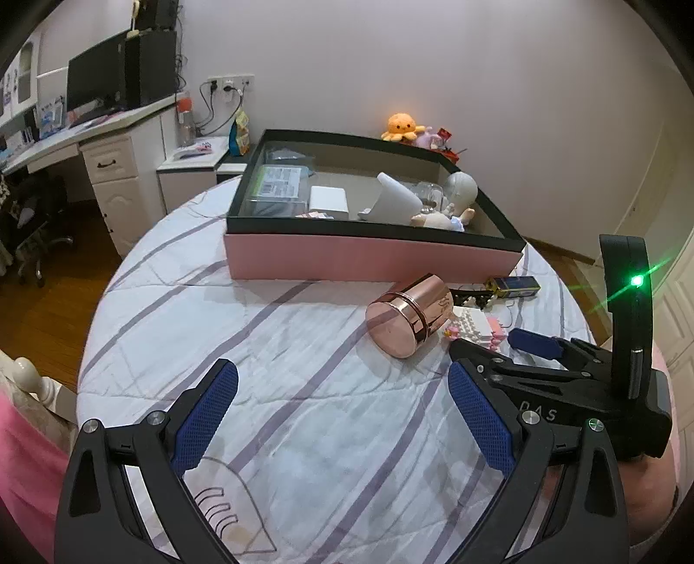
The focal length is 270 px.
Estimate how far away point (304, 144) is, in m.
0.346
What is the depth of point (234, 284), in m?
0.204
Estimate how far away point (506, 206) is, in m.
1.594
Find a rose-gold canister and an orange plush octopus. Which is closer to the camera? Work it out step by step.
Rose-gold canister: at (410, 315), depth: about 16.4 cm
Orange plush octopus: at (406, 126), depth: about 106.6 cm
Compare the depths: 16.4 < 106.6
Closer: rose-gold canister
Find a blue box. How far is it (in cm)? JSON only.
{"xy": [516, 286], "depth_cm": 24.6}
